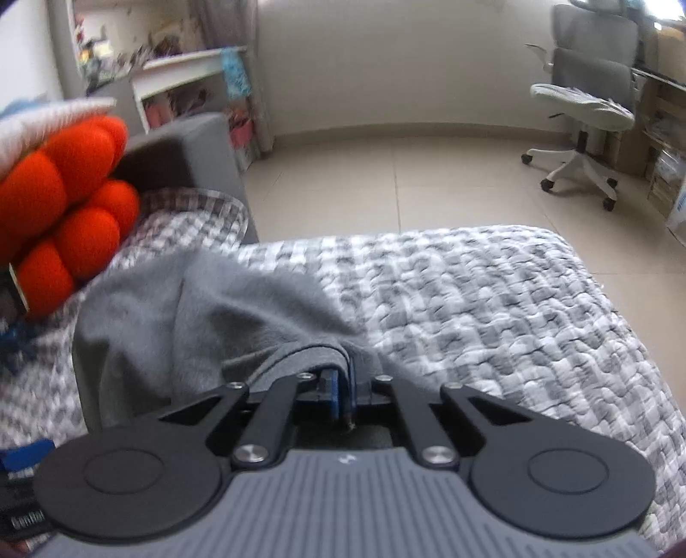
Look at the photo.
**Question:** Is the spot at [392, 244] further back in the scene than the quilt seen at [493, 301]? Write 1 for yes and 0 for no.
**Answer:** 1

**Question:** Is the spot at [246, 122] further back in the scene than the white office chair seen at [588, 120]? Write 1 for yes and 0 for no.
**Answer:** 1

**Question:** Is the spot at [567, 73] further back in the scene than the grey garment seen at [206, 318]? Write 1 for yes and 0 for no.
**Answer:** 1

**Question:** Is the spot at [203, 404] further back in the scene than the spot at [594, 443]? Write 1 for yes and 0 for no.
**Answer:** 1

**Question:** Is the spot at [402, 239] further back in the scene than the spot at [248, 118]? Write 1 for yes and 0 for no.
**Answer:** 0

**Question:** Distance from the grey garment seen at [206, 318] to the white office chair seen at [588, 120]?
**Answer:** 57.7 inches.

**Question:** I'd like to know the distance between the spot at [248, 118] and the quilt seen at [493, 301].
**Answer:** 75.7 inches.

